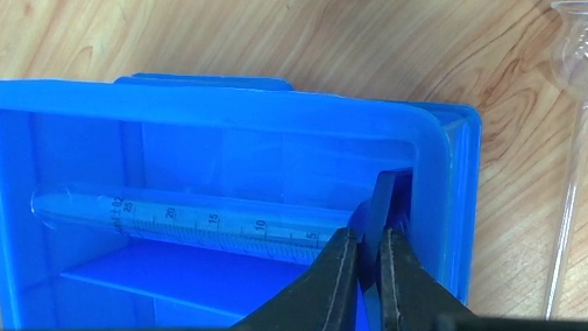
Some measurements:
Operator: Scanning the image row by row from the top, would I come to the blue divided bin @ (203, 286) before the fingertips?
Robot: No.
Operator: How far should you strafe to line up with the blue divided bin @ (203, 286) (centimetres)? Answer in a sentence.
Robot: Measured sideways from the fingers, the position of the blue divided bin is 6.8 centimetres left.
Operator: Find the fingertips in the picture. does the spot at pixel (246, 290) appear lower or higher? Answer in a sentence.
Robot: The spot at pixel (246, 290) is lower in the picture.
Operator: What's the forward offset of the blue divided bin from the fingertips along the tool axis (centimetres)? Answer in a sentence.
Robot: Along the gripper's pointing direction, the blue divided bin lies ahead of the fingertips by 2.6 centimetres.
